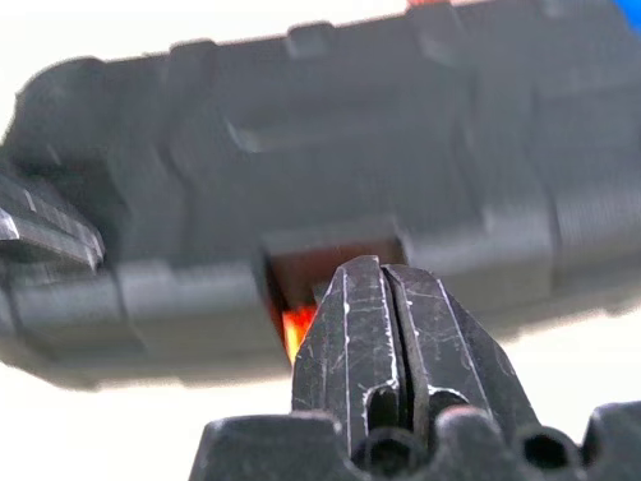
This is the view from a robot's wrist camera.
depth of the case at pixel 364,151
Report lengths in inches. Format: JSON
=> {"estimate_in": 5.9}
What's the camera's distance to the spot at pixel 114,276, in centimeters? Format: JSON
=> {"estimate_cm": 13.0}
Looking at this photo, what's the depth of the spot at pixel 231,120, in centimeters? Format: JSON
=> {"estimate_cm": 16.7}
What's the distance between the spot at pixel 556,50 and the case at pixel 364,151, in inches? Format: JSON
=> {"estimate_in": 3.1}
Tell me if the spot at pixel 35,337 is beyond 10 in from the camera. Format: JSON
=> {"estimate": false}
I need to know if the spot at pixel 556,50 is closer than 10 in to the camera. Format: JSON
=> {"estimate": true}
